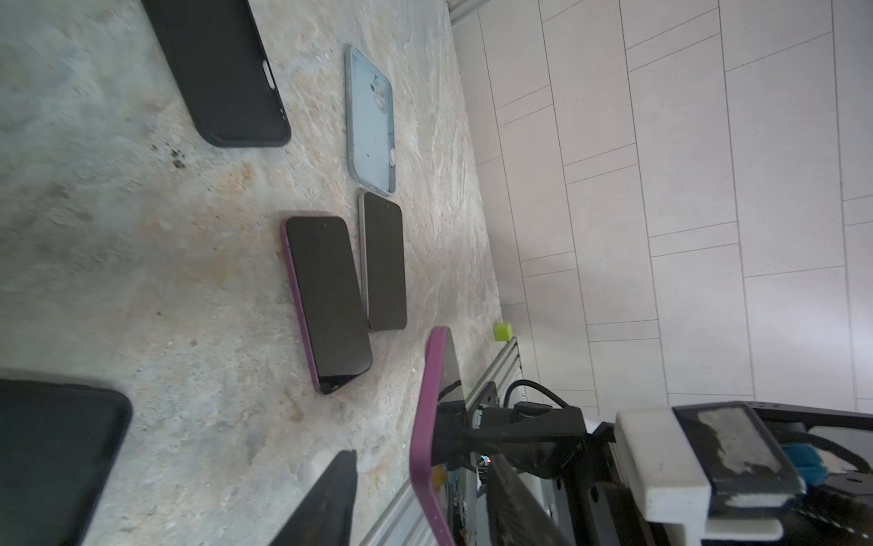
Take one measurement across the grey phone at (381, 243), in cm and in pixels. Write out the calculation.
Physical span ≈ 14.6 cm
Edges: (379, 196), (386, 330)
Apparent span = √((386 - 379)² + (330 - 196)²) = 134 px
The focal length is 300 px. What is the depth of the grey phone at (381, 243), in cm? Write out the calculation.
Distance from the camera = focal length · physical span / apparent span = 300 · 14.6 / 134 = 32.7 cm
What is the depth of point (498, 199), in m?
0.743
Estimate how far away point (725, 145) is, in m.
0.532
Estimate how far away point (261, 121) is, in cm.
24.5
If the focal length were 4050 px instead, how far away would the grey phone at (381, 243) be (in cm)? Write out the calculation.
Distance from the camera = focal length · physical span / apparent span = 4050 · 14.6 / 134 = 441.3 cm
